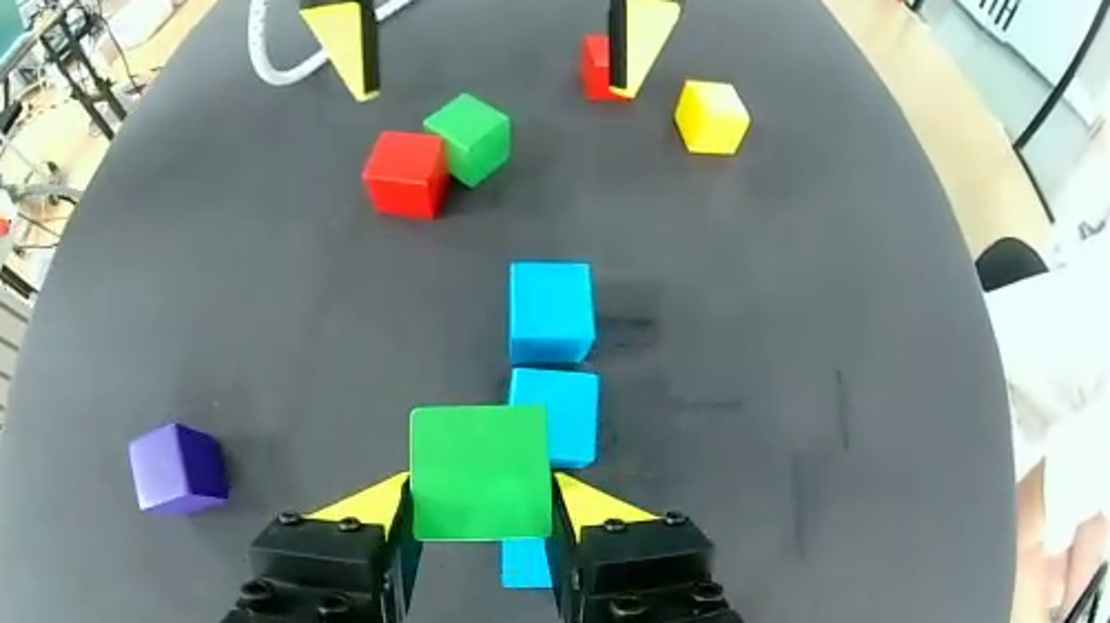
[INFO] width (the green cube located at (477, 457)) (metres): 0.03
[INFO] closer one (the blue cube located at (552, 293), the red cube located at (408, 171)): blue cube
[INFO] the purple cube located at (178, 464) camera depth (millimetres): 141
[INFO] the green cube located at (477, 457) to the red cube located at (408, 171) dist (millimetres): 142
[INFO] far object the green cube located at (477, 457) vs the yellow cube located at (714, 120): yellow cube
